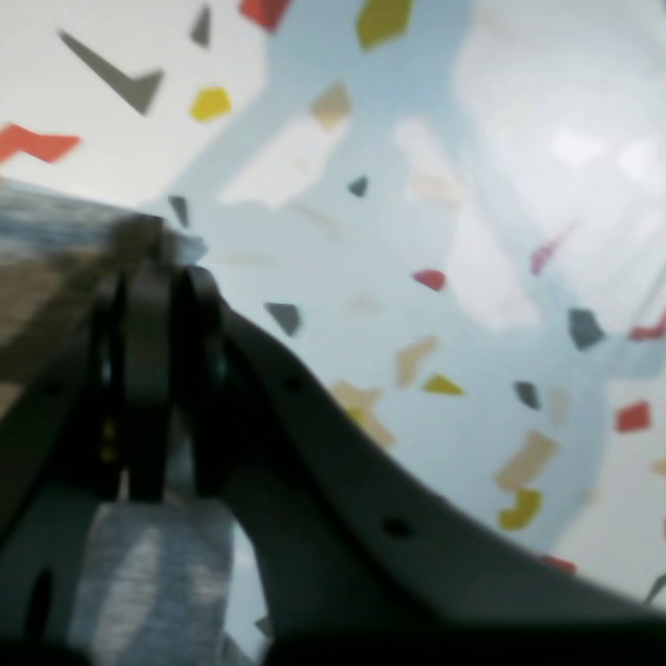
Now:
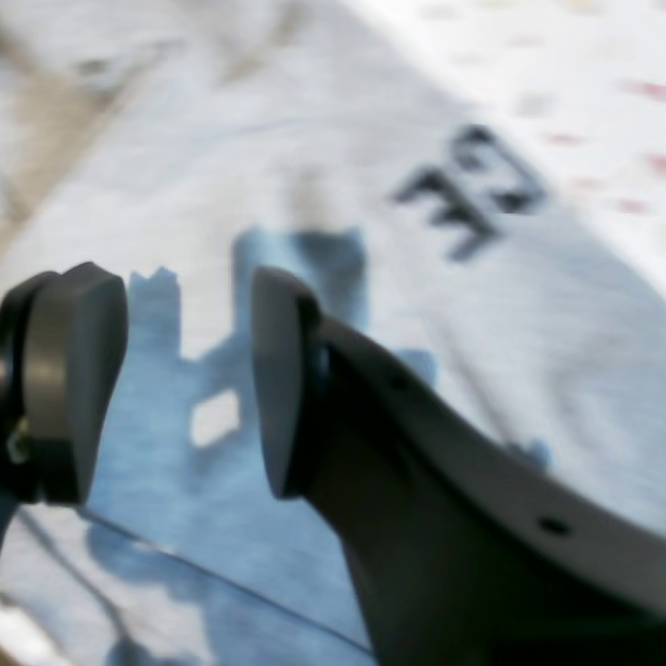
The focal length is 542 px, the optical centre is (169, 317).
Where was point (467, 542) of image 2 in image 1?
on the gripper
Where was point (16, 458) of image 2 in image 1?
on the gripper
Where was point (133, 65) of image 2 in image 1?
out of view
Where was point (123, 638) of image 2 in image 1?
out of view
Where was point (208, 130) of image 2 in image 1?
out of view
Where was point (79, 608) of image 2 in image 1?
out of view
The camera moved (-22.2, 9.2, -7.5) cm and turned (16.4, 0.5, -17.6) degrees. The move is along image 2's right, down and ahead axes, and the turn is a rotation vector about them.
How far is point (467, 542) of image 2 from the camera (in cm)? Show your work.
Same point in image 1: it moves with the camera, so can't triangulate
Estimated depth ≈ 5.6 cm
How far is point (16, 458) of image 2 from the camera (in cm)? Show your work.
Same point in image 1: it moves with the camera, so can't triangulate
Estimated depth ≈ 8.8 cm
